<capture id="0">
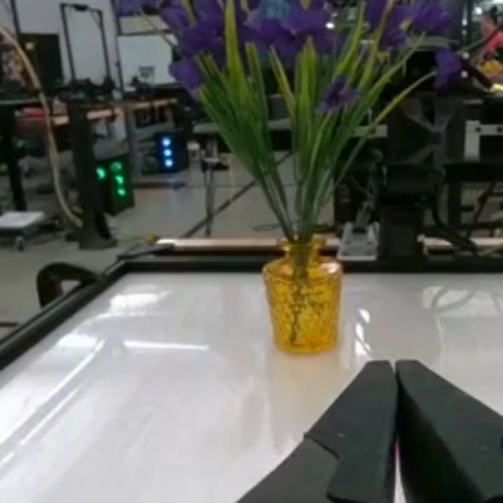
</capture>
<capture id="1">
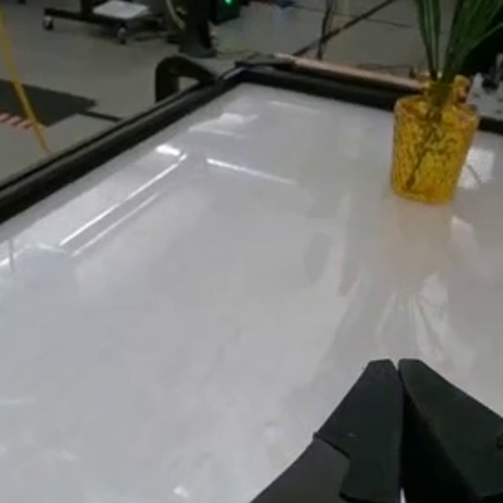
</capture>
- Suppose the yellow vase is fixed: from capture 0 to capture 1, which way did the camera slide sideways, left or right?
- Left.
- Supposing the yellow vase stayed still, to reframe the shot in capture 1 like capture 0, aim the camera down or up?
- Up.
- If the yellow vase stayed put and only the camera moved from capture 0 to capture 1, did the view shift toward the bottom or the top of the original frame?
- The bottom.
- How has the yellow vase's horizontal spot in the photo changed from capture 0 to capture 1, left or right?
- Right.
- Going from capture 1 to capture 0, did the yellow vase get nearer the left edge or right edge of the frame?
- Left edge.
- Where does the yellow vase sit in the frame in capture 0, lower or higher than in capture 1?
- Lower.
